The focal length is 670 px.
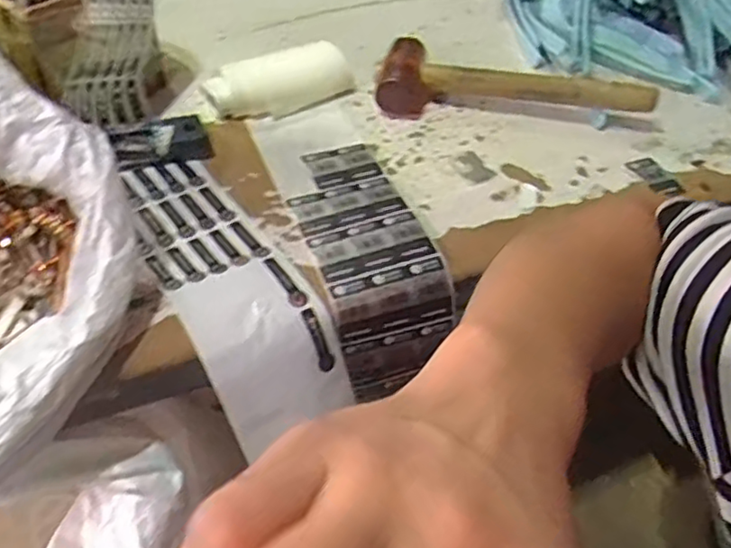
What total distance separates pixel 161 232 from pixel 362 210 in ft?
0.564

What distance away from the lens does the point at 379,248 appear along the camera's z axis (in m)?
0.554

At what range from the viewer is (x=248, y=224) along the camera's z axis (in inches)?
22.49

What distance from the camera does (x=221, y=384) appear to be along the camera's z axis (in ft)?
1.586

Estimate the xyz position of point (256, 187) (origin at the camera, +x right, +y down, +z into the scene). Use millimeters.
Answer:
(-100, -80, 611)

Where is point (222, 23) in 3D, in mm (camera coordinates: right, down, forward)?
(-202, -353, 941)

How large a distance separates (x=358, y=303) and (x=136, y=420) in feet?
0.660

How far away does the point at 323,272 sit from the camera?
53.6cm

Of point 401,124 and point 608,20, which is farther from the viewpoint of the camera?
point 608,20

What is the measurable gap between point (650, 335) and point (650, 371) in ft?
0.074

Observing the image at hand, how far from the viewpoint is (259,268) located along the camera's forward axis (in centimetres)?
53.0

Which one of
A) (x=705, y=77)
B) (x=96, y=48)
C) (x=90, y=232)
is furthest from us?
(x=705, y=77)

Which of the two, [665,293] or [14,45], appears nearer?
[665,293]

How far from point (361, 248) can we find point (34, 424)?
27.0 centimetres

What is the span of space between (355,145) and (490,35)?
0.302 m

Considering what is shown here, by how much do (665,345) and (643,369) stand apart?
0.020m

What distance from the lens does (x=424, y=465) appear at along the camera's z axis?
155 millimetres

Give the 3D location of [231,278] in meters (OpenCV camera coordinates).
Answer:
(-0.105, 0.004, 0.520)

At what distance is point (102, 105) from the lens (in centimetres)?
65.0

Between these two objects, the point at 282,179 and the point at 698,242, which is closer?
the point at 698,242

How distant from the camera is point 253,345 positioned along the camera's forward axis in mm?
490

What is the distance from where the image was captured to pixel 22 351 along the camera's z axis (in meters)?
0.431

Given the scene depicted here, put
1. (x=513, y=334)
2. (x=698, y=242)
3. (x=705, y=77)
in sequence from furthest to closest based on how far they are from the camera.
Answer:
(x=705, y=77)
(x=698, y=242)
(x=513, y=334)
